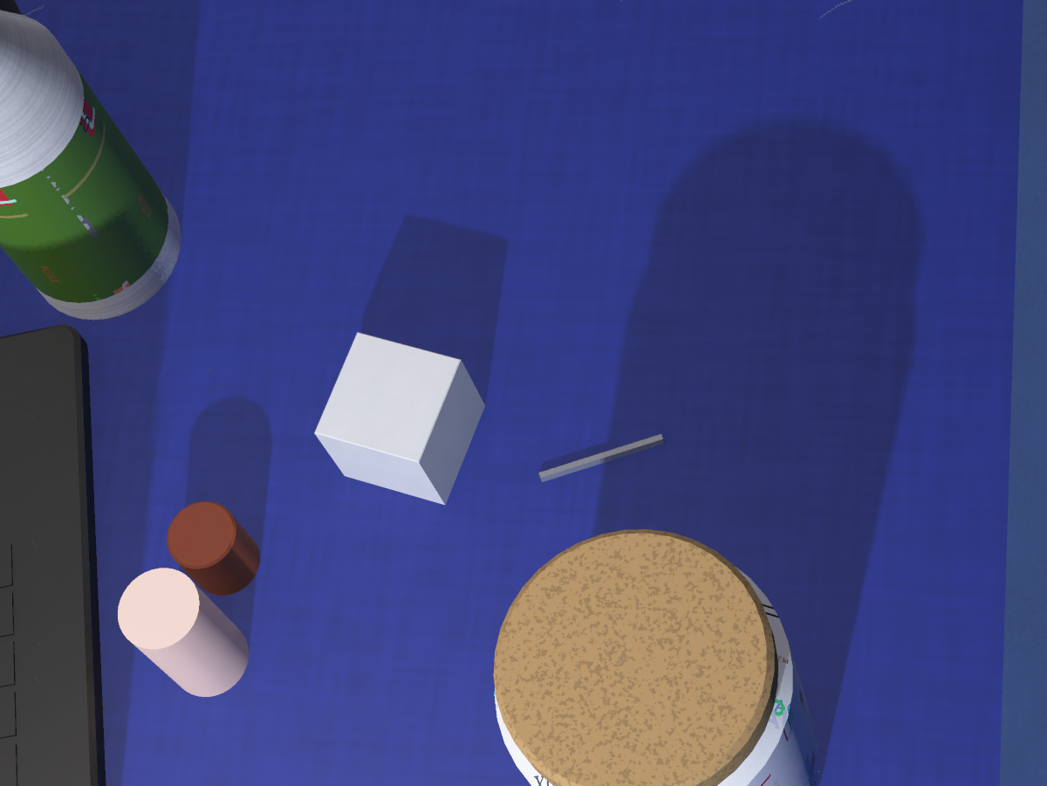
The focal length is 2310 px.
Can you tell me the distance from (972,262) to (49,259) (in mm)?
336

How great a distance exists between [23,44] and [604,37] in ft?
0.77

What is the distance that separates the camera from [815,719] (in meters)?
0.77

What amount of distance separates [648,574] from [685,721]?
0.05m

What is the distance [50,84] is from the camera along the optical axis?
78.7 cm

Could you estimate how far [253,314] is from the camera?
881mm

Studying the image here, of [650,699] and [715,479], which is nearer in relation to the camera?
[650,699]

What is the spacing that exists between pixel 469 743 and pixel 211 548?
0.373ft

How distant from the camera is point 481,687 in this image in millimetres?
801

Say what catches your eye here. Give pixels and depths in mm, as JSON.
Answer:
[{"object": "jar", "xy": [650, 672], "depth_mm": 666}]

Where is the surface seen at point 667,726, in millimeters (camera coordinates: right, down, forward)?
(41, 95, 658)

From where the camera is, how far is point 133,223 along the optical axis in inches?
33.81

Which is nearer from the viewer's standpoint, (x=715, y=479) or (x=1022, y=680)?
(x=1022, y=680)

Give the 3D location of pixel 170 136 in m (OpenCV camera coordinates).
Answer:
(-0.141, -0.102, 0.923)

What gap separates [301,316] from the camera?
2.875ft

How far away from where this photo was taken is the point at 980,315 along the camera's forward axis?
2.693ft

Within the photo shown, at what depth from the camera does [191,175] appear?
91.3 cm

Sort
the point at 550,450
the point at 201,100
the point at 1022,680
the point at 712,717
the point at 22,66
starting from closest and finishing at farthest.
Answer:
the point at 1022,680, the point at 712,717, the point at 22,66, the point at 550,450, the point at 201,100
